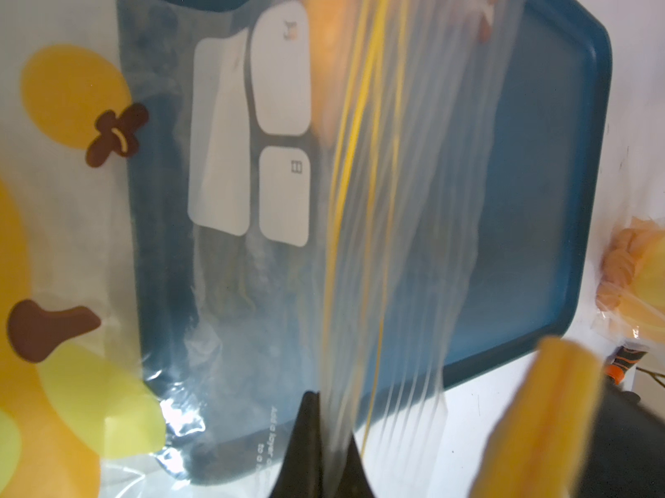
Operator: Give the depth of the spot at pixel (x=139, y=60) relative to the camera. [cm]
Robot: Maybe 9.3 cm.
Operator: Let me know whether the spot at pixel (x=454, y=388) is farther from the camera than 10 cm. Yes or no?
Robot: yes
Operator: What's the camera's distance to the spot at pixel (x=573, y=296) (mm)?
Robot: Close to 294 mm.
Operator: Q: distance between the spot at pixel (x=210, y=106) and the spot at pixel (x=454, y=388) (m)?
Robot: Somewhere around 0.244 m.
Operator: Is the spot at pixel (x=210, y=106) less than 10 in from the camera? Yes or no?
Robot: yes
